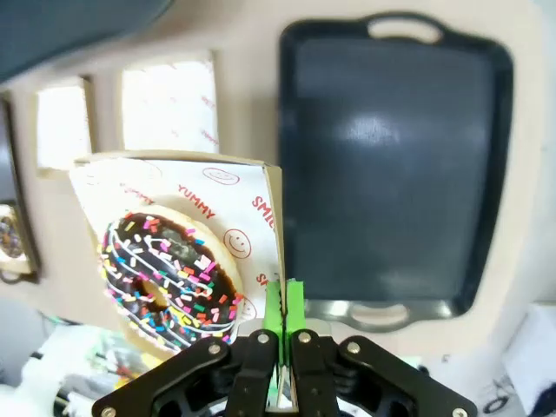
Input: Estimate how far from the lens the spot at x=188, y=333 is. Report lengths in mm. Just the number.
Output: 159
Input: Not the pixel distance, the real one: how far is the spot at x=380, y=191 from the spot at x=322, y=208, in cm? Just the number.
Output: 7.5
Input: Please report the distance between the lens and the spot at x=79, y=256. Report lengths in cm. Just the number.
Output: 48.3
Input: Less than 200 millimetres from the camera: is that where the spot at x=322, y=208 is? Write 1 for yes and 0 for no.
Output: 0
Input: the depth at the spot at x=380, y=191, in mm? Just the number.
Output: 374
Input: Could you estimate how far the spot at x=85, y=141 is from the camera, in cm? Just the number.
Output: 40.2
